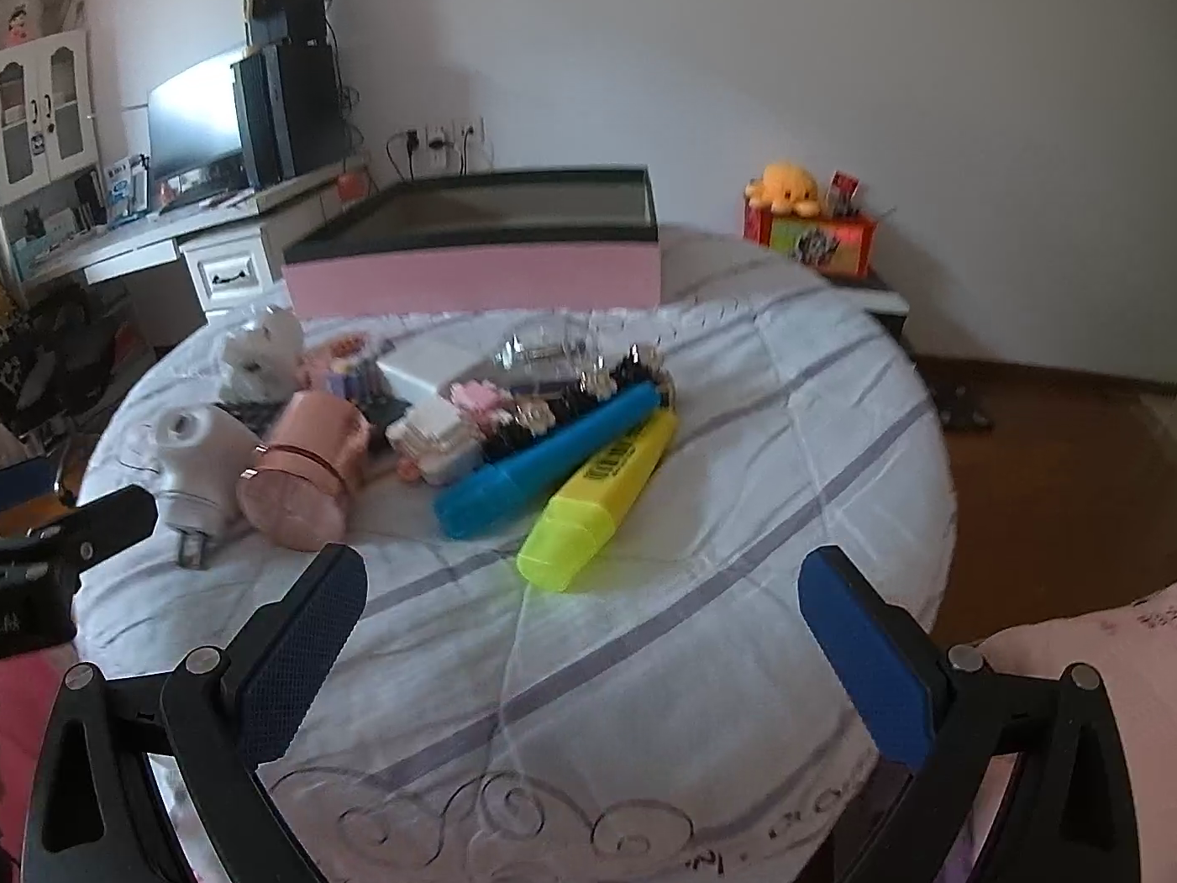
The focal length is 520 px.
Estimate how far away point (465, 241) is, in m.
0.318
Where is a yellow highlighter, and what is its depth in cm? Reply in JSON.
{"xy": [597, 498], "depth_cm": 17.5}
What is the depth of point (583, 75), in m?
1.155
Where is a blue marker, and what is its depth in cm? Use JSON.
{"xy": [548, 459], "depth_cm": 19.3}
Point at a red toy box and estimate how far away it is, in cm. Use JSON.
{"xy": [816, 241], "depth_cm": 113.6}
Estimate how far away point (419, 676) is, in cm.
13.3
